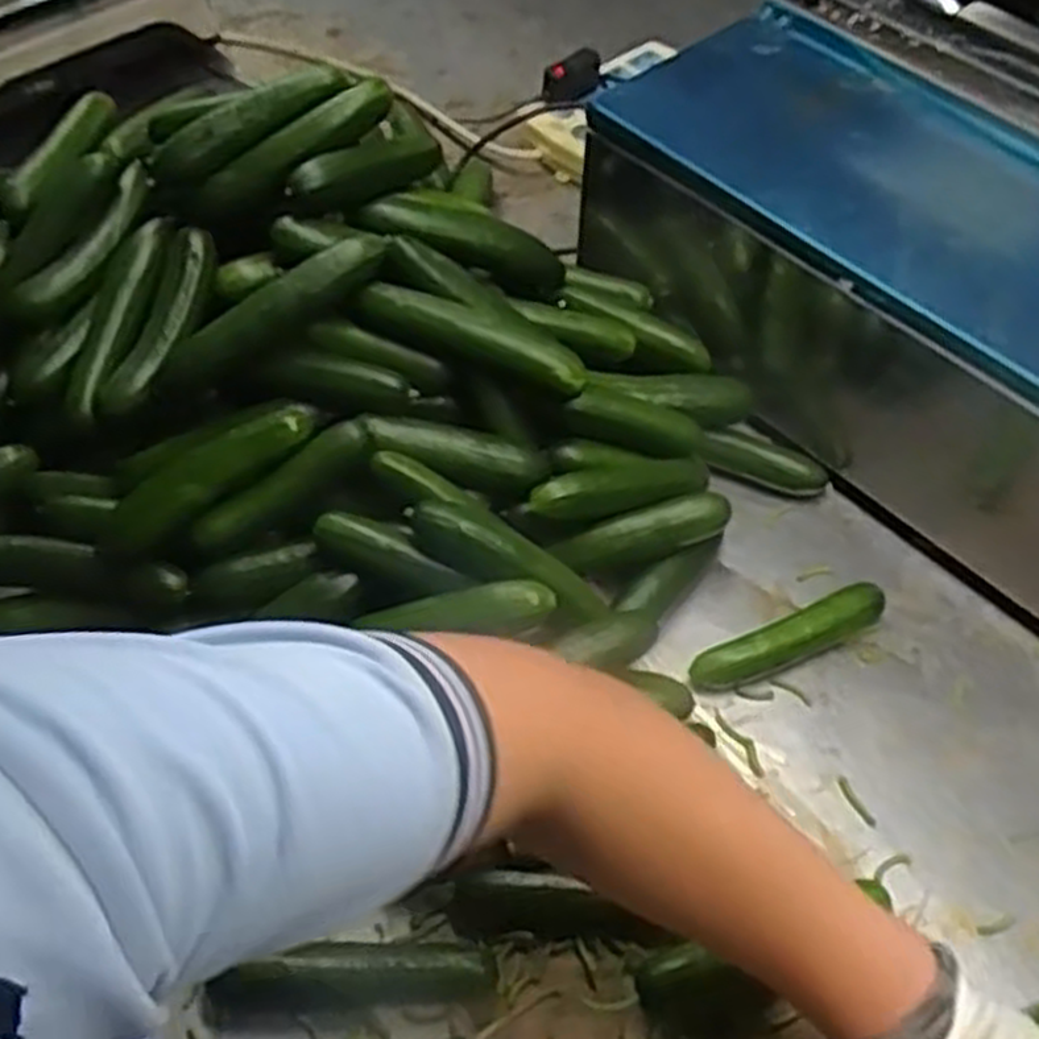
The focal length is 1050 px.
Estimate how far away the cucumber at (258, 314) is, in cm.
62.6
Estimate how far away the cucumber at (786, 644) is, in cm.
64.2
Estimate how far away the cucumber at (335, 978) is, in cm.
52.5
